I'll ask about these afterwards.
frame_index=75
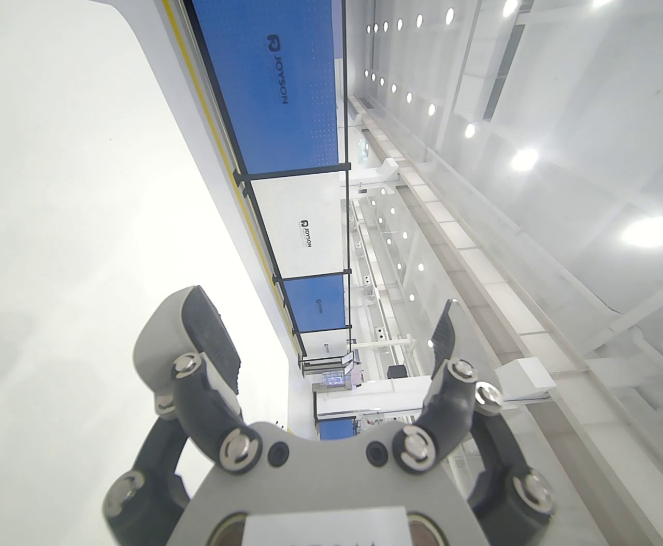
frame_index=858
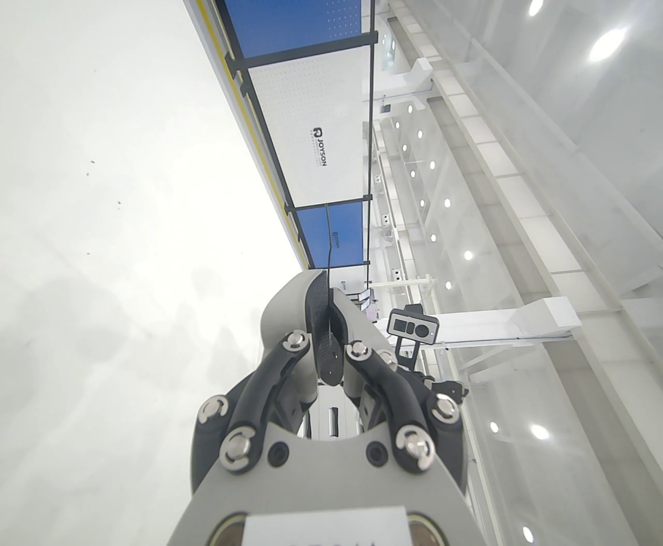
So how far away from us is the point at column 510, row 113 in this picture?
379 cm
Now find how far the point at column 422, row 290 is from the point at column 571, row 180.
312 cm
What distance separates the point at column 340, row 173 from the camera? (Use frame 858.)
225 cm
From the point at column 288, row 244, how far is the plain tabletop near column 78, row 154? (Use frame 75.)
237 cm
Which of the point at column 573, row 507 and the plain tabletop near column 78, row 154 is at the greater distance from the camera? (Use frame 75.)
The point at column 573, row 507
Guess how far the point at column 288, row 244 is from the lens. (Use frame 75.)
254 cm
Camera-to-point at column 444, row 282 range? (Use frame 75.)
501 cm
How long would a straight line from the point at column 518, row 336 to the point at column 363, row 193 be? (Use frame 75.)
506 cm
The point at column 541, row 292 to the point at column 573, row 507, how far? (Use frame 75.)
295 cm
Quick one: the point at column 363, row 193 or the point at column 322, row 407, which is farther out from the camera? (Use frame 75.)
The point at column 363, row 193
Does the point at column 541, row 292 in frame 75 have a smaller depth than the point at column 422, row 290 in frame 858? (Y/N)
Y
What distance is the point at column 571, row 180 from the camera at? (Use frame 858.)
316 cm
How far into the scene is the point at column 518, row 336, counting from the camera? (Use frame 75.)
361 cm
